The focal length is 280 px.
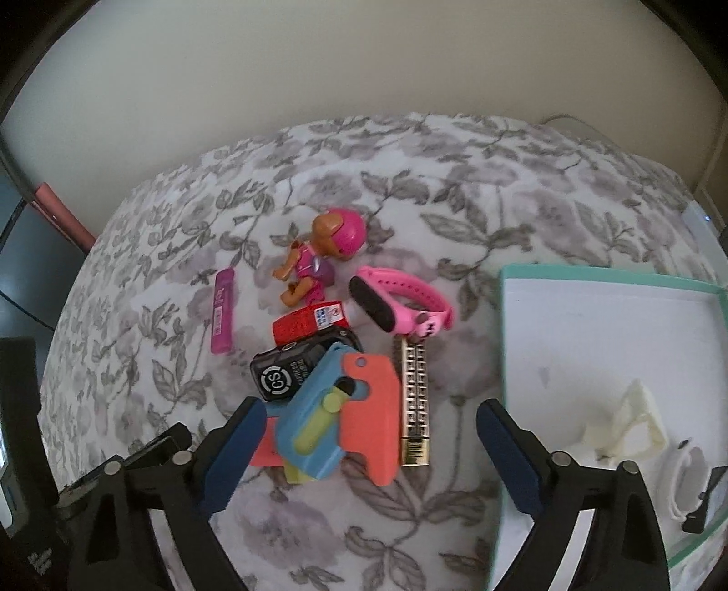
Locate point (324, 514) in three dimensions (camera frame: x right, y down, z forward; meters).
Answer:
(-0.028, 0.123, 0.145)

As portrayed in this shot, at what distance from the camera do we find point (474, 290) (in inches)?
7.40

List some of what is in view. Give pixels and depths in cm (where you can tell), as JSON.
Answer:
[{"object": "floral blanket", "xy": [455, 218], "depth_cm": 21.9}, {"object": "magenta lighter", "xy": [223, 313], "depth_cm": 21.5}, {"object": "pink watch band", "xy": [400, 300]}, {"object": "gold ribbed tube", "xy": [414, 409], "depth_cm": 14.6}, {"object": "black box marked CS", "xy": [291, 373], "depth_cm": 15.7}, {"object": "red container", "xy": [309, 325], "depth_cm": 18.2}]

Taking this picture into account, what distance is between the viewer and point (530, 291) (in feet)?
0.56

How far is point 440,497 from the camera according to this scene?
0.453 feet

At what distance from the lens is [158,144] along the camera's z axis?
422 mm

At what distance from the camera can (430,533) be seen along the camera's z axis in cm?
12.9

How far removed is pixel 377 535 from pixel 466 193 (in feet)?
0.89

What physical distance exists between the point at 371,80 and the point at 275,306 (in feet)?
1.20

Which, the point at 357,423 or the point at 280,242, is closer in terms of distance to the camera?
the point at 357,423

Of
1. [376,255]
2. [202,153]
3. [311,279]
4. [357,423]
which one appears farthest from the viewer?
[202,153]

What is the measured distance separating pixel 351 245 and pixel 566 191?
0.747 ft

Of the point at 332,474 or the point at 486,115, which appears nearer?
the point at 332,474

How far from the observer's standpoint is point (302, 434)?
133 millimetres

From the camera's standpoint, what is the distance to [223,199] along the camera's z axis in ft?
1.03

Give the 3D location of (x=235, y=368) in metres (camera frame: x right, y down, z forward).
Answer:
(-0.105, 0.038, 0.201)

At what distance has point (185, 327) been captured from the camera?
9.12 inches

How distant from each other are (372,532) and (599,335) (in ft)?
0.66
